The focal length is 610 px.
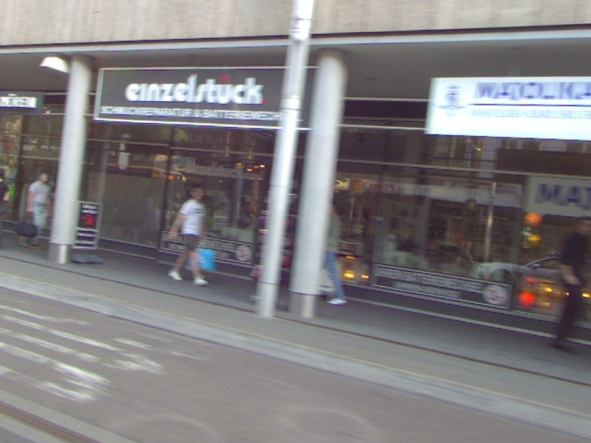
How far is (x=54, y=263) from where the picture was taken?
36.3ft

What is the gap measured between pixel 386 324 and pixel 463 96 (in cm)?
344

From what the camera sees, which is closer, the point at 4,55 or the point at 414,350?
the point at 414,350

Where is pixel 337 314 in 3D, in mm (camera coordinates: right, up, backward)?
(644, -1430, -9920)

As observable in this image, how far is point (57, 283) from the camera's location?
342 inches

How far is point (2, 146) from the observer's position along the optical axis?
75.9 ft

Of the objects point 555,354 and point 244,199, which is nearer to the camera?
point 555,354

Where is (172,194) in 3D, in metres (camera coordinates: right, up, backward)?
(-2.92, 0.61, -14.26)

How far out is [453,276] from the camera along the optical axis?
1134 cm

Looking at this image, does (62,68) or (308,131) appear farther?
(62,68)

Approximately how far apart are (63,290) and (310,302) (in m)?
3.48

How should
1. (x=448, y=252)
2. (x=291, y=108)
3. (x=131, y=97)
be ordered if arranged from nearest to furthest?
(x=291, y=108) < (x=131, y=97) < (x=448, y=252)

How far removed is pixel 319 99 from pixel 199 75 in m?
2.32

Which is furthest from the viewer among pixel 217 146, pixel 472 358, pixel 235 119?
pixel 217 146

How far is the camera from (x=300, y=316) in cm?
897

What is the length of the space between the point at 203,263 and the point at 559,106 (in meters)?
6.47

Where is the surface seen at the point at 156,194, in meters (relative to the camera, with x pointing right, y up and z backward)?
(-3.31, 0.61, -14.30)

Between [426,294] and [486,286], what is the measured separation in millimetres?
1073

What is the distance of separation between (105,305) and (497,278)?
274 inches

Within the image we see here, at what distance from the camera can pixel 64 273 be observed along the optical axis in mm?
9999

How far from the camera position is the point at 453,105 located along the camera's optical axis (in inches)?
331

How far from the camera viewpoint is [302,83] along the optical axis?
8.52 m

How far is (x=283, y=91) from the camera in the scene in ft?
31.0
